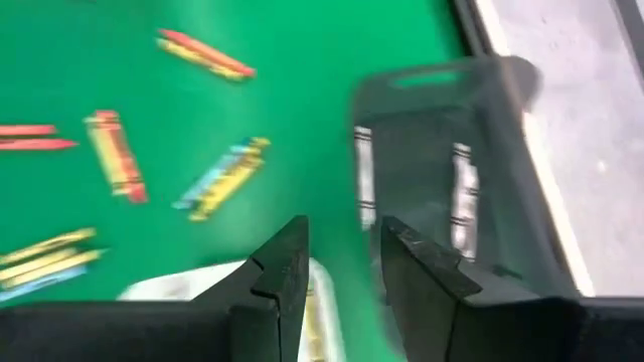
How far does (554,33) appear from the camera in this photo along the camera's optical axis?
0.317m

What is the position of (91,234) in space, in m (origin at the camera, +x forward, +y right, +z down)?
(0.293, -0.208, 0.052)

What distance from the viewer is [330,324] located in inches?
11.32

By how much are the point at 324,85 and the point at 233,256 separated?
0.179m

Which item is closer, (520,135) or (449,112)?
(520,135)

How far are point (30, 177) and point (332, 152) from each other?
0.283 meters

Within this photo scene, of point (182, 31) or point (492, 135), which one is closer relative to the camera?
point (492, 135)

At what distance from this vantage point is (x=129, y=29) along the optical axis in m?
0.315

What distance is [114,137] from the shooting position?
301 mm

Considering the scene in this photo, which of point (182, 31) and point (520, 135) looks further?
point (182, 31)

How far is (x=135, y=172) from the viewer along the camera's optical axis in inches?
11.70

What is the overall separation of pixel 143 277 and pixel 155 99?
16.5 centimetres

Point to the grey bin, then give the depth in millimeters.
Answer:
(450, 172), 296 millimeters

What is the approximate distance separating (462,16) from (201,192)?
0.289m

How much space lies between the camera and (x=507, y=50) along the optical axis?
31.0cm

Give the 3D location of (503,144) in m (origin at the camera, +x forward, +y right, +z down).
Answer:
(0.278, 0.157, -0.029)

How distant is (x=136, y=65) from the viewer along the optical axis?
0.311m

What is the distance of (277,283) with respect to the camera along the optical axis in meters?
0.064
